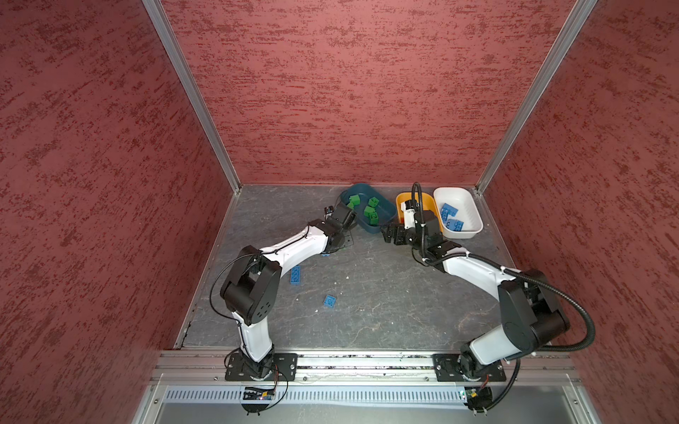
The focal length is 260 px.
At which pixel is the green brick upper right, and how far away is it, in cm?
(369, 211), 110.6 cm
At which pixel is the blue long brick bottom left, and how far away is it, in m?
(329, 300), 0.875 m
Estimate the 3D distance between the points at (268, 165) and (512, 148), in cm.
105.1
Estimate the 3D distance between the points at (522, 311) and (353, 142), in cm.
82.5
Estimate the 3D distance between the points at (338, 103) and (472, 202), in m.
0.690
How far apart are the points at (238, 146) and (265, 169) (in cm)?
15.8
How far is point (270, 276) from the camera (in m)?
0.476
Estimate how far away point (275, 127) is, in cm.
102.8
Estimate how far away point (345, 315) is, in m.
0.860
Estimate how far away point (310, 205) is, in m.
1.168
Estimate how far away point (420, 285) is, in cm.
92.8
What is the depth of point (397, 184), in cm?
127.5
